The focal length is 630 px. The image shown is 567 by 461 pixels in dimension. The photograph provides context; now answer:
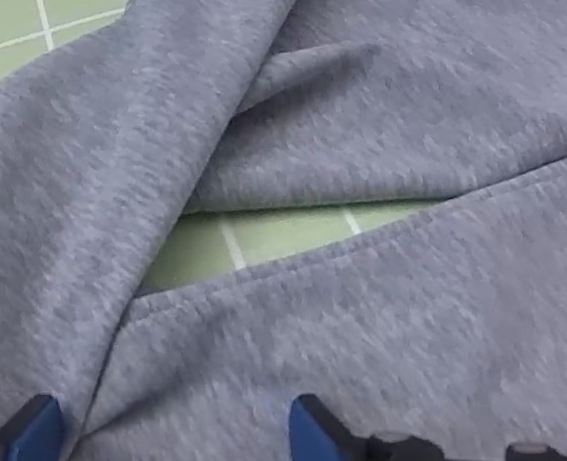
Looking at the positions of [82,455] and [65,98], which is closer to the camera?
[82,455]

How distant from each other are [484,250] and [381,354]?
48 mm

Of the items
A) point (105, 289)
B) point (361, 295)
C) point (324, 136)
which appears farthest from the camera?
point (324, 136)

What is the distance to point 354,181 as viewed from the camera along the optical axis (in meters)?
0.196

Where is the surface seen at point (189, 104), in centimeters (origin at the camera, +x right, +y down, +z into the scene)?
(-2.7, -3.8, 18.5)

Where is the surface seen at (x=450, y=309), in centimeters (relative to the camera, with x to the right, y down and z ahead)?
(4.8, 2.2, 17.4)

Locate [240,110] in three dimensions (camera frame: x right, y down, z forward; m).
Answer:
(-0.013, -0.038, 0.198)

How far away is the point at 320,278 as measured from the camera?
176mm

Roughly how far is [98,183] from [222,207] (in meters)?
0.040

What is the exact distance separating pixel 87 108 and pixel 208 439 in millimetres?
102

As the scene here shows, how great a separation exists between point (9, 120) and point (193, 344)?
82mm

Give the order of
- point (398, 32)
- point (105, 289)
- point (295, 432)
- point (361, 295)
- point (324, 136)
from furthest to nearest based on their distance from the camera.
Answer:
point (398, 32)
point (324, 136)
point (361, 295)
point (105, 289)
point (295, 432)

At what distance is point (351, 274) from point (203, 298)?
1.70 inches

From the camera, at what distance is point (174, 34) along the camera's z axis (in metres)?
0.200

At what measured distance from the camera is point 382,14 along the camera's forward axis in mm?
242

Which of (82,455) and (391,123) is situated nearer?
(82,455)

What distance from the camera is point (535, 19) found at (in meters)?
0.251

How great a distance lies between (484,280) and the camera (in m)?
0.180

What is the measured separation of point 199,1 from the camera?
21.4cm

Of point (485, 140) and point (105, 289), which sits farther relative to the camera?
point (485, 140)

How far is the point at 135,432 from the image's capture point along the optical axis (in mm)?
135

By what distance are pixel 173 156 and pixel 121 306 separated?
0.047 metres

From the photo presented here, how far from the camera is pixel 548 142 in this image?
206 mm
